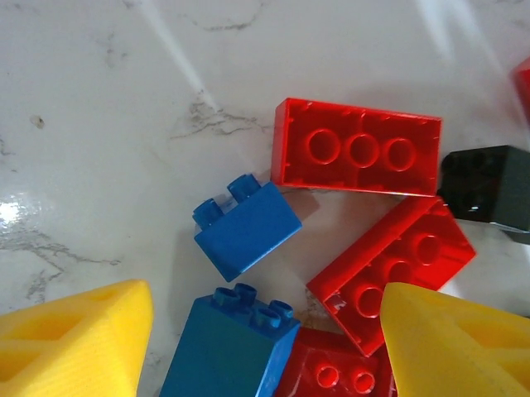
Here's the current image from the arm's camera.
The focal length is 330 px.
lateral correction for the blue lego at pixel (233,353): Left: 1.1 cm
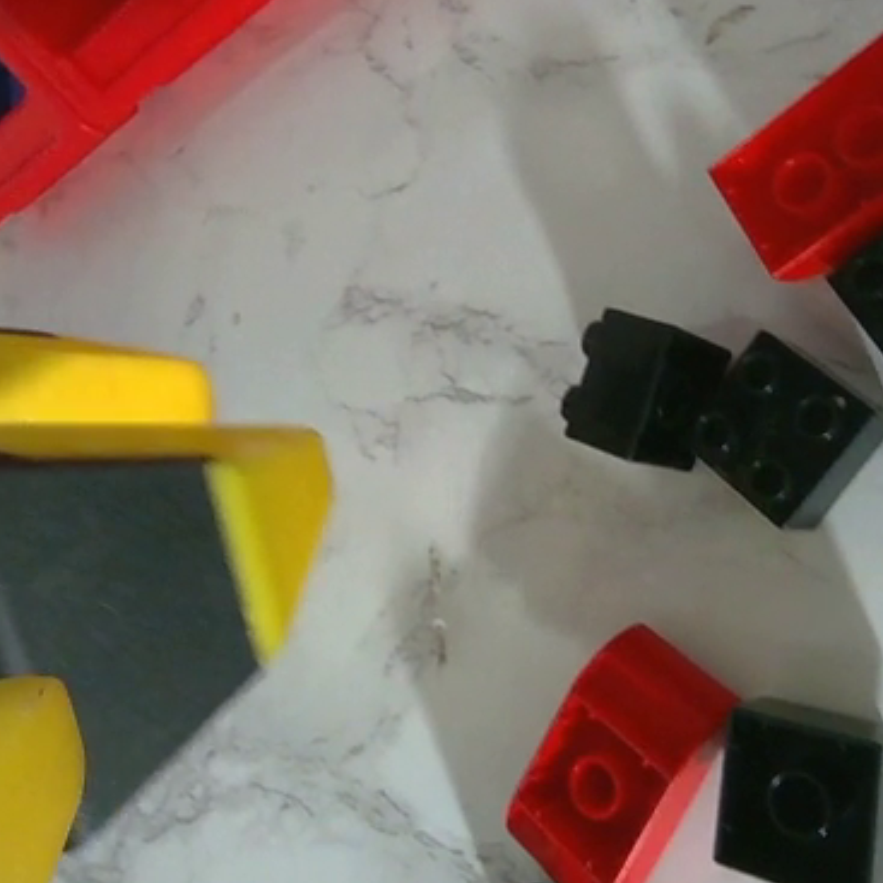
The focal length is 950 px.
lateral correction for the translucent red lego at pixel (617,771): Right: 1.6 cm
